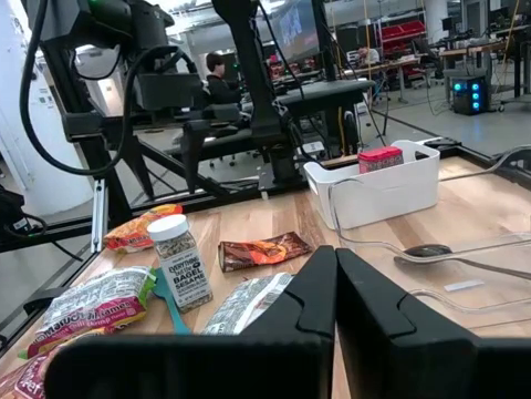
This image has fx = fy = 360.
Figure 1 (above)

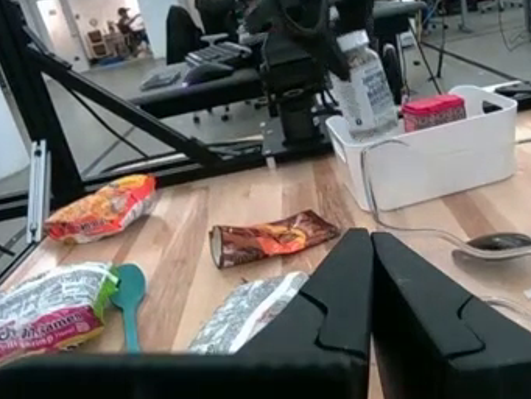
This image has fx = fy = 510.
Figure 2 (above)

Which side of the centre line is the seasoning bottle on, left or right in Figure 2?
right
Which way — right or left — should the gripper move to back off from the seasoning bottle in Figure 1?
right
